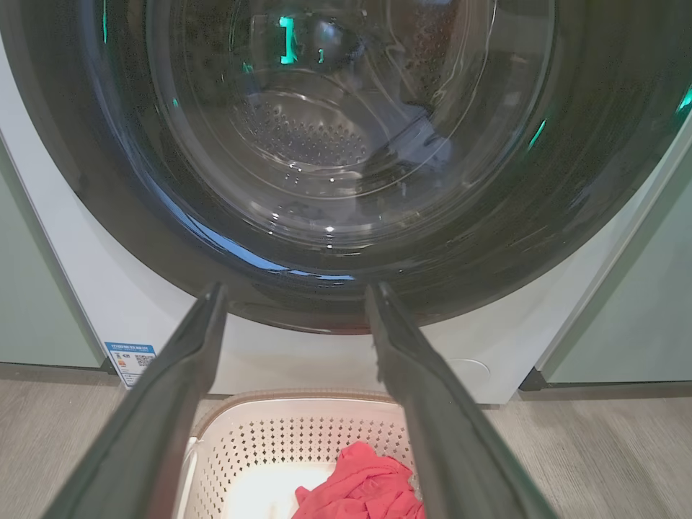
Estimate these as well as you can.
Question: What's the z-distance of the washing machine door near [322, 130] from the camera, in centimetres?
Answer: 31.9 cm

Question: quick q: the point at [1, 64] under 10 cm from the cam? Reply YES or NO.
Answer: NO

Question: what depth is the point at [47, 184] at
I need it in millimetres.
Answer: 303 mm

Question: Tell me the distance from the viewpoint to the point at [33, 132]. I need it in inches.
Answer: 10.7 in

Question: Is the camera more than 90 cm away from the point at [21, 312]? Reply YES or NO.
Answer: NO

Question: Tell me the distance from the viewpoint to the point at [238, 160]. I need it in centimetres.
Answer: 32.7 cm

